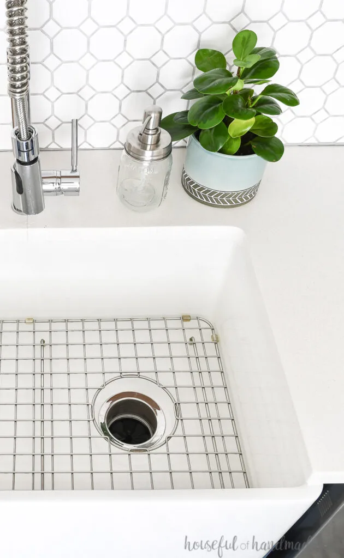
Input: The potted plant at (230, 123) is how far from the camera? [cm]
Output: 117.8
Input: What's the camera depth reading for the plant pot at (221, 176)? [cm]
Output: 118.1
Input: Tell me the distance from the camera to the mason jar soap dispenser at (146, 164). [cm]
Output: 115.6
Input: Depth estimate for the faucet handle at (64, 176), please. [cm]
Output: 113.7
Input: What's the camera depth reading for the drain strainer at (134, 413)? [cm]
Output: 121.9
